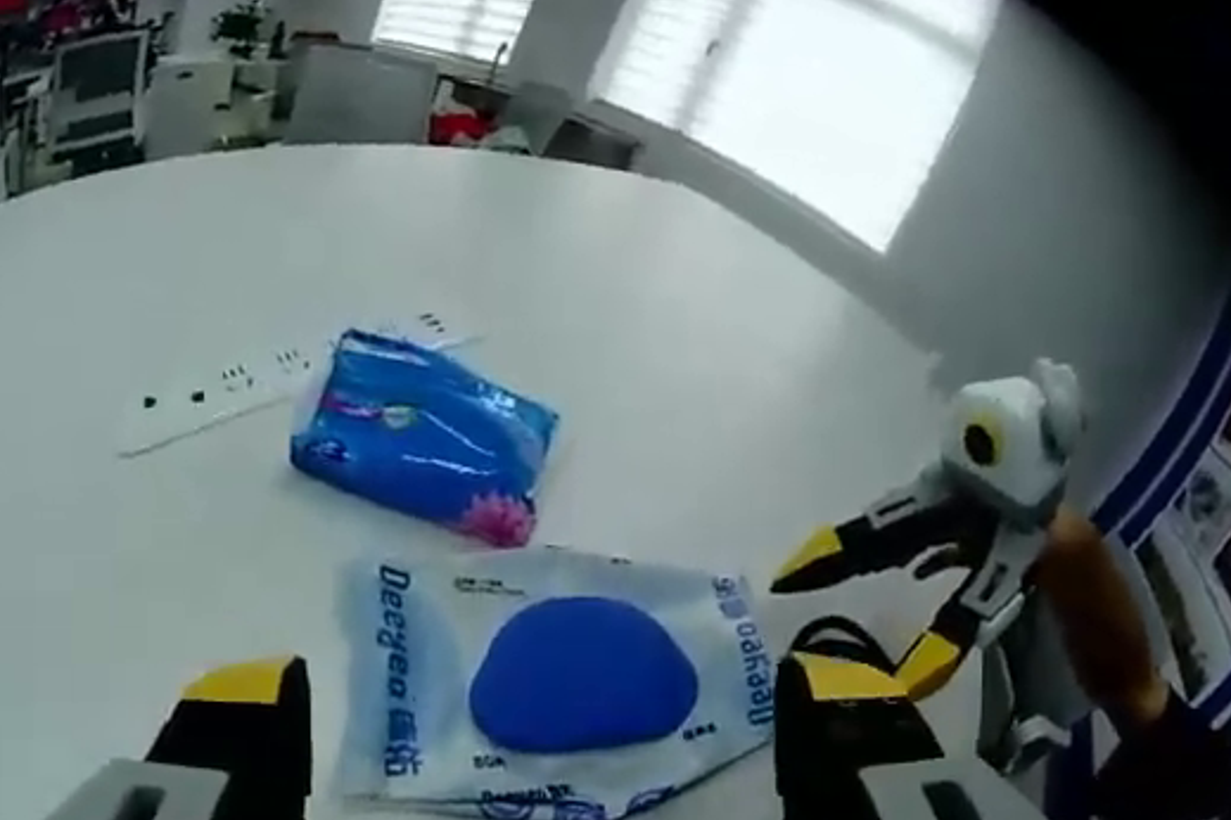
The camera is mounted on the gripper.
<question>If the screen darkens row by row starting at the bottom, which of the small blue packet at (409, 432) or the wipes pack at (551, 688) goes dark first?</question>
<answer>the wipes pack</answer>
<question>Would the small blue packet at (409, 432) appear on the left or right if this photo were shown mirrored?</question>
<answer>right</answer>
<question>To slip past the small blue packet at (409, 432) without contact, should the gripper travel along the left or right part of the frame?</question>
<answer>right</answer>
<question>When handing tools across in bottom-to-top image order, which of the small blue packet at (409, 432) or the wipes pack passes over last?</question>
<answer>the small blue packet</answer>
